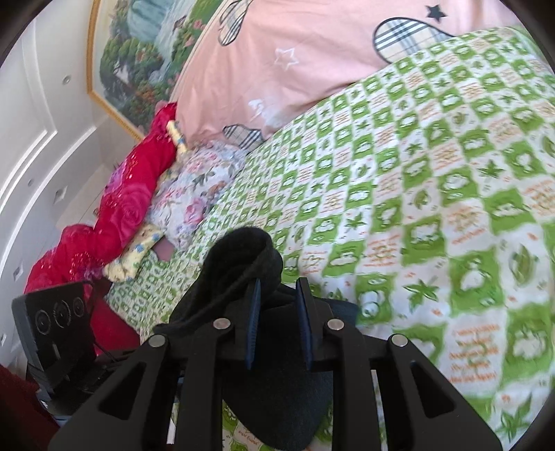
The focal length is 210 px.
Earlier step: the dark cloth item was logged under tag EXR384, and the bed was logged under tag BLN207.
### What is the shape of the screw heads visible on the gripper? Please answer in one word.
Round

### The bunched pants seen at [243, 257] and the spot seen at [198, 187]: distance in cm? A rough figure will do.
59 centimeters

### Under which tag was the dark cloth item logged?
EXR384

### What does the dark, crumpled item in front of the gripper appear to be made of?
Fabric

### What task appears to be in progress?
Handling a dark cloth item on a bed

